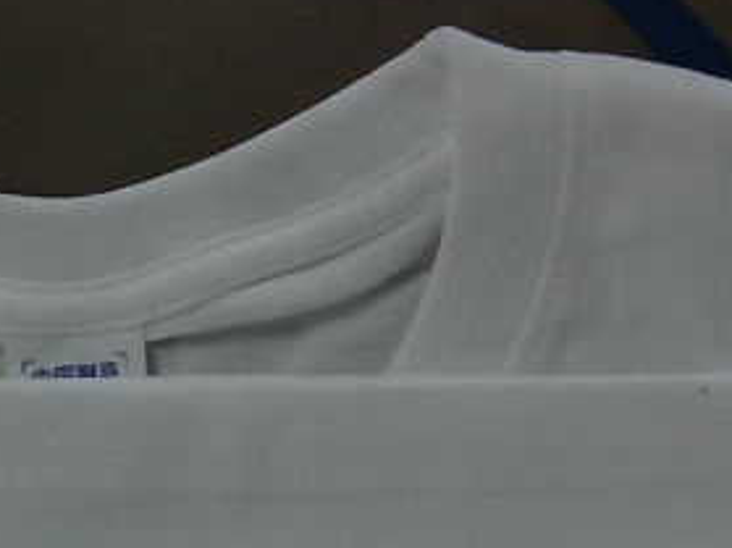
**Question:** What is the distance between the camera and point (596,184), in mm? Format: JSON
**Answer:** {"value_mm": 230}

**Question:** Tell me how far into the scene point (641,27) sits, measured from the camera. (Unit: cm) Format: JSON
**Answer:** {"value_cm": 23.6}

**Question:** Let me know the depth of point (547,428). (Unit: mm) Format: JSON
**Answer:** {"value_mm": 233}

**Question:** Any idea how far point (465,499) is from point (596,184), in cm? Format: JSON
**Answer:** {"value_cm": 6.5}

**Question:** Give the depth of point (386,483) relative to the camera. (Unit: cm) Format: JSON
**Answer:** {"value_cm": 23.6}

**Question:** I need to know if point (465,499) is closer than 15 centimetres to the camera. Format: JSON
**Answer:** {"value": false}

